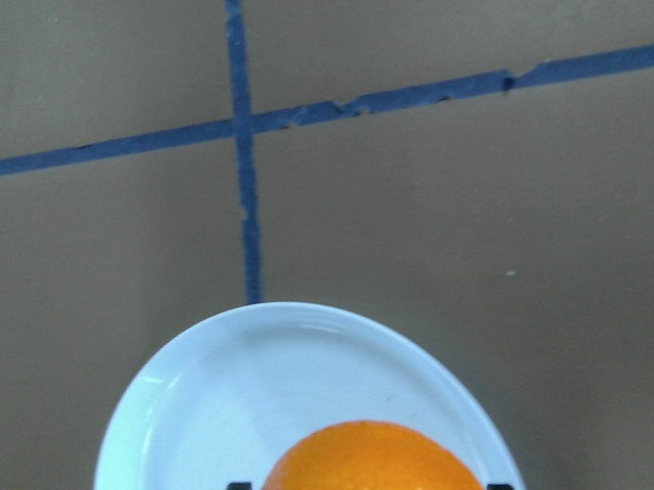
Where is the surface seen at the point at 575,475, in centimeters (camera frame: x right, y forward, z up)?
(10.9, 20.6, -10.2)

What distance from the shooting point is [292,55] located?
0.812ft

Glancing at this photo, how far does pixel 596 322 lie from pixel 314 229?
0.445 ft

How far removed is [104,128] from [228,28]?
0.305 ft

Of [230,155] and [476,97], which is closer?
[476,97]

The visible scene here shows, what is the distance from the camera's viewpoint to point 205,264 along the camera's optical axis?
0.841 feet

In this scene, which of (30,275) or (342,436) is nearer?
(342,436)

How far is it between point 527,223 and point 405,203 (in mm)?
56

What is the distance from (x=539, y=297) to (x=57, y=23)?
31.4 centimetres

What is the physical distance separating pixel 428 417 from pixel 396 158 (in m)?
0.124

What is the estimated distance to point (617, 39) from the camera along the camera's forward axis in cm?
21.0

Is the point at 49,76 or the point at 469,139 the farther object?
the point at 49,76

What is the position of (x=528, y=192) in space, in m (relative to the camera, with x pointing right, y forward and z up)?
(0.092, 0.216, 0.023)

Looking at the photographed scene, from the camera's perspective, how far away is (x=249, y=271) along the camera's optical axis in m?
0.249

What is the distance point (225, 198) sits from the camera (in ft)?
0.832

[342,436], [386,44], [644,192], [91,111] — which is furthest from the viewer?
[91,111]

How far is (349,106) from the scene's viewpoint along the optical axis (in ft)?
0.784

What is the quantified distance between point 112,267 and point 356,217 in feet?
0.474

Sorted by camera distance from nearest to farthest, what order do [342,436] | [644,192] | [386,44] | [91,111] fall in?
[342,436], [644,192], [386,44], [91,111]

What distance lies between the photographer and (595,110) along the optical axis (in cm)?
21.1

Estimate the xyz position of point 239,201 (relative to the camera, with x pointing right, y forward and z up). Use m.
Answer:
(-0.047, 0.251, 0.022)

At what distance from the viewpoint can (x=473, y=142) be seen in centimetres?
22.3

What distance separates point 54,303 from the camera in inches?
10.94
